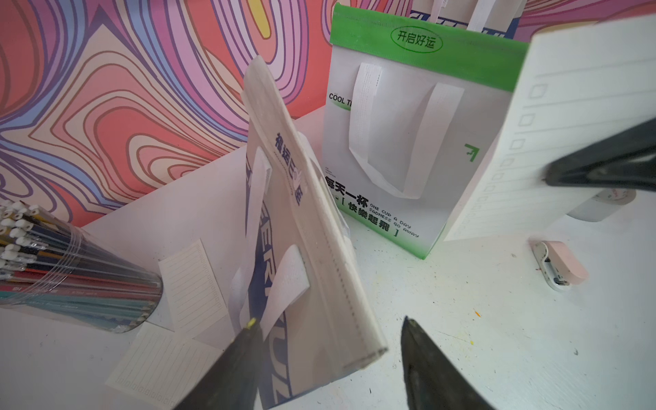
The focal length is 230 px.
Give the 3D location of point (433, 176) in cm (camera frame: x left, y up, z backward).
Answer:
(-11.6, 2.7, -25.6)

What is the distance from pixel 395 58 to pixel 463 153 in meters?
0.11

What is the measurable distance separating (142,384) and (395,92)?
17.73 inches

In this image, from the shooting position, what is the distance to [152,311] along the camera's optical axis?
1.097ft

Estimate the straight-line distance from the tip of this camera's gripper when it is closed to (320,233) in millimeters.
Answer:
39

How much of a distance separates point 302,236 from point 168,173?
499mm

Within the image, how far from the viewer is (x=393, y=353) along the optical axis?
29.4 centimetres

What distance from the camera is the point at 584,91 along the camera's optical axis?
90 mm

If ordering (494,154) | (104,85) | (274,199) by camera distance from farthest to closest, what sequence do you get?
(104,85)
(274,199)
(494,154)

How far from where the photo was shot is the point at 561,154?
10.9 cm

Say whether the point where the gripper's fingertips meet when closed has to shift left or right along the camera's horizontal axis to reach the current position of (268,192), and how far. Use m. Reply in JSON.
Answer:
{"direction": "left", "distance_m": 0.047}

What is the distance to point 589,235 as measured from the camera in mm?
370

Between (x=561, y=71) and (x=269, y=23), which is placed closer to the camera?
(x=561, y=71)

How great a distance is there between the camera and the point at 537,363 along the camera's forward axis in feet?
0.92

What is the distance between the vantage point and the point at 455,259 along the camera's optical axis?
36.0 cm

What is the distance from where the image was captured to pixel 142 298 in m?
0.31

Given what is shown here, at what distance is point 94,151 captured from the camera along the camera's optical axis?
39.5 centimetres

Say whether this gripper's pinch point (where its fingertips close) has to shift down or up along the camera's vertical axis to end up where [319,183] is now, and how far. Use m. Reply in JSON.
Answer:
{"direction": "up", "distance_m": 0.059}

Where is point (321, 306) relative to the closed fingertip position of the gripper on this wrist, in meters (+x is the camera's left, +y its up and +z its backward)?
(0.004, 0.003, -0.014)

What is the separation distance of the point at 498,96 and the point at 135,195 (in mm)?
614

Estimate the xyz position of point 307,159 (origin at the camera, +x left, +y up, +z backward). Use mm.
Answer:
(12, 21, -122)

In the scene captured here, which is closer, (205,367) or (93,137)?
(205,367)

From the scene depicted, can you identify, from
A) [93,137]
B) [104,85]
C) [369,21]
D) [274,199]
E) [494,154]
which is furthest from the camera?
[93,137]

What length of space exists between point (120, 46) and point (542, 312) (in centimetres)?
70.9

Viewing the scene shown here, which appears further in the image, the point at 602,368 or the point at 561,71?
the point at 602,368

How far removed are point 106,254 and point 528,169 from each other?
0.41 m

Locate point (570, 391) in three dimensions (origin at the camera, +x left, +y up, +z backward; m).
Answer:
(-0.279, -0.205, -0.265)
